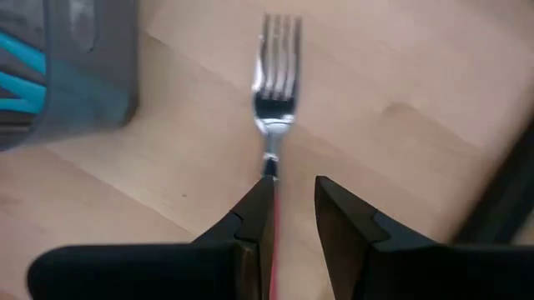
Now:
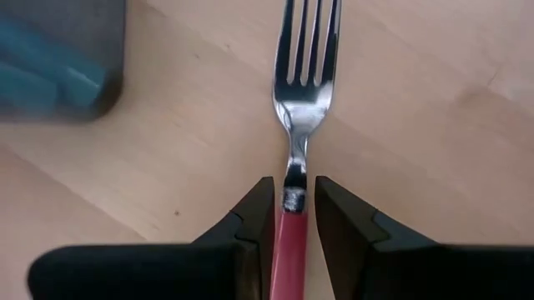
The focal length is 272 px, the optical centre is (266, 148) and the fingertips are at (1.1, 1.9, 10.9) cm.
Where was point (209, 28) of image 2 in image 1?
[203, 56]
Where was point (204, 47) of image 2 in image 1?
[199, 71]
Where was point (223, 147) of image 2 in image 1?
[215, 147]
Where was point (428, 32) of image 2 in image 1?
[361, 60]
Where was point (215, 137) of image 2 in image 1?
[209, 141]
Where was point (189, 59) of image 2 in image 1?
[189, 82]
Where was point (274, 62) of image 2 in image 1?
[252, 84]
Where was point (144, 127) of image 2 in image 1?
[156, 135]
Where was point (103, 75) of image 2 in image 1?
[126, 97]
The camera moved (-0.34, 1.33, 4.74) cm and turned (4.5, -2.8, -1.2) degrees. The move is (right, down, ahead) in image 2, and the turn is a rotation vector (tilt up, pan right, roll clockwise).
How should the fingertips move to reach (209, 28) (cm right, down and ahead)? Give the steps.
Match in image 1: (203, 56)
Lens distortion: small
With the camera's turn undone = (203, 56) rotated by (-4.5, 2.8, 1.2) degrees = (220, 79)
Parallax in y = 79 - 28 = 51 px
Pixels from centre = 79 - 148 = -69 px
Depth = (focal length * move down - pixels from centre * move ahead) / parallax = (272 * 1.33 - (-69) * 4.74) / 51 = (361.76 - (-327.06)) / 51 = 688.82 / 51 = 13.5 cm
Right of the camera = (x - centre x) * depth / focal length = (209 - 266) * 13.5 / 272 = -2.8 cm
Down from the camera = (y - centre y) * depth / focal length = (28 - 148) * 13.5 / 272 = -6.0 cm
Offset = (right, down, depth) - fingertips = (-2.8, -6.0, 13.5) - (1.1, 1.9, 10.9) = (-3.9, -7.9, 2.6) cm
Is that point where the fingertips would close? no
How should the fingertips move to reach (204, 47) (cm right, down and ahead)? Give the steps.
Match in image 1: (199, 71)
Lens distortion: small
With the camera's turn undone = (199, 71) rotated by (-4.5, 2.8, 1.2) degrees = (215, 93)
Parallax in y = 93 - 47 = 46 px
Pixels from centre = 93 - 148 = -55 px
Depth = (focal length * move down - pixels from centre * move ahead) / parallax = (272 * 1.33 - (-55) * 4.74) / 46 = (361.76 - (-260.7)) / 46 = 622.46 / 46 = 13.5 cm
Right of the camera = (x - centre x) * depth / focal length = (204 - 266) * 13.5 / 272 = -3.1 cm
Down from the camera = (y - centre y) * depth / focal length = (47 - 148) * 13.5 / 272 = -5.0 cm
Offset = (right, down, depth) - fingertips = (-3.1, -5.0, 13.5) - (1.1, 1.9, 10.9) = (-4.2, -6.9, 2.6) cm
Is that point where the fingertips would close? no
